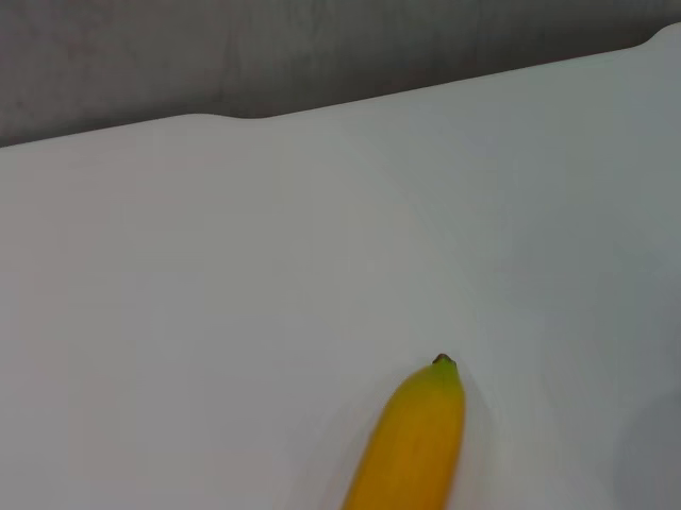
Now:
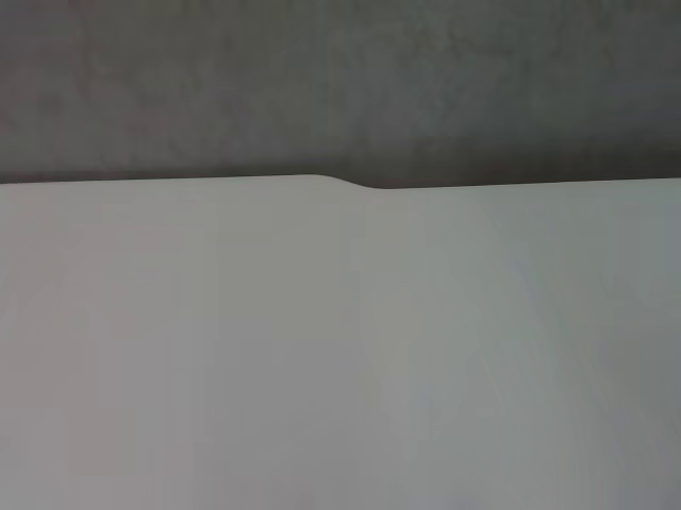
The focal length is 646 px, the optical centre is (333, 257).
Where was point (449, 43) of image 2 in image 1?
out of view
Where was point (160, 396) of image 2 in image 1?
[23, 376]
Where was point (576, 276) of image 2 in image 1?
[469, 176]
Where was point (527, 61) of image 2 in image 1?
out of view
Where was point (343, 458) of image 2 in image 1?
[229, 404]
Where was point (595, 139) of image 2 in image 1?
[479, 33]
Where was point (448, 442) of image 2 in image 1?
[342, 367]
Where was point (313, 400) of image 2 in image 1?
[194, 350]
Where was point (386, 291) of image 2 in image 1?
[271, 224]
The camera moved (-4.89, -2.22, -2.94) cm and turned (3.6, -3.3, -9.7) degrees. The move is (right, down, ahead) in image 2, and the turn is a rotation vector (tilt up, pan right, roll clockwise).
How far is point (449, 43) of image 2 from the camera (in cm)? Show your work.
Match in image 1: out of view, so can't triangulate
Depth by eye ≈ 47.8 cm
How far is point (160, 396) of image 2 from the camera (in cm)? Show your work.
Match in image 1: (23, 376)
Lens distortion: small
With the camera's turn undone = (23, 376) rotated by (-3.6, 3.3, 9.7) degrees = (46, 364)
Parallax in x = 46 - 160 = -114 px
Pixels from centre = 46 - 333 = -287 px
Depth = (focal length × move right - pixels from centre × move ahead) / parallax = (646 × (-4.89) - (-287) × (-2.94)) / (-114) = (-3158.94 - 843.78) / (-114) = -4002.72 / (-114) = 35.1 cm
